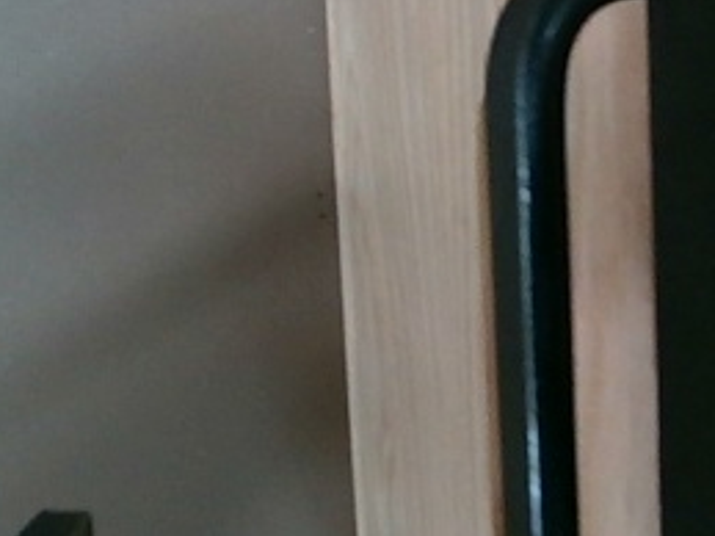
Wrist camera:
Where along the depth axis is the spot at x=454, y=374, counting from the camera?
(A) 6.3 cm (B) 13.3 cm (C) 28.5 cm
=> C
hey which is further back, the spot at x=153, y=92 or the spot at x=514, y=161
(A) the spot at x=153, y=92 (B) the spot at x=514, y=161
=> A
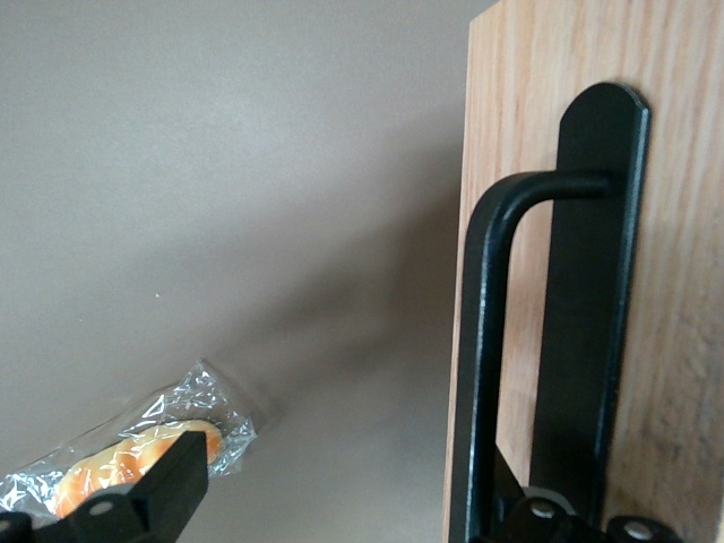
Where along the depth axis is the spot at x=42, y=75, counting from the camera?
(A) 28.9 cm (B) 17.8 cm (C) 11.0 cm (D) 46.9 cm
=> A
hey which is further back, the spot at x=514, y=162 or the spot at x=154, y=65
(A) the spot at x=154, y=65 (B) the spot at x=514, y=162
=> A
